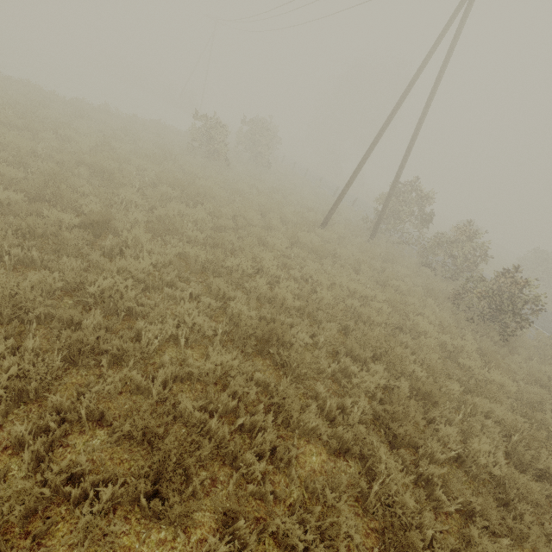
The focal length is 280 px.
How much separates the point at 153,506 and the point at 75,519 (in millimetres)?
673

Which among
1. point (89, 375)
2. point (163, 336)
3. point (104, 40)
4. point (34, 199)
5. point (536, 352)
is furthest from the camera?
point (104, 40)

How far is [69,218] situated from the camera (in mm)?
5363

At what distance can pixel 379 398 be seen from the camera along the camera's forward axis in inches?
194

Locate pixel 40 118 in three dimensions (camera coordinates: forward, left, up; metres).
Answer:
(10.27, 8.74, 5.85)

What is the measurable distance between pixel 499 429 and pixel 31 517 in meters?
6.83

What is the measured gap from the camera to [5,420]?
2834 mm

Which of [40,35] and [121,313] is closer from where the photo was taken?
[121,313]

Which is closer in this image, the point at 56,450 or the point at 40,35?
the point at 56,450

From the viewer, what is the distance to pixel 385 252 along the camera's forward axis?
42.4 ft

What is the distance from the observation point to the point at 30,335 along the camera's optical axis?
3316mm

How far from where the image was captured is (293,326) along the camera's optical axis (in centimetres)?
585

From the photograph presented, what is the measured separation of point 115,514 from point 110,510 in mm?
71

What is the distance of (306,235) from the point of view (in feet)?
33.9

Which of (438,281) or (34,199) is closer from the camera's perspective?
(34,199)

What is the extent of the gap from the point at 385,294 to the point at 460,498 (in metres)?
5.77

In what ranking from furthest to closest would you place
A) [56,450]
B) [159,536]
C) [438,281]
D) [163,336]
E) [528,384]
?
[438,281] > [528,384] > [163,336] > [56,450] > [159,536]

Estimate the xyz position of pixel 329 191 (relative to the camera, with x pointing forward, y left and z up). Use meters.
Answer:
(25.52, -4.98, 7.77)

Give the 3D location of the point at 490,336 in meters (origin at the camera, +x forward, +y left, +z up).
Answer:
(9.27, -7.20, -2.04)
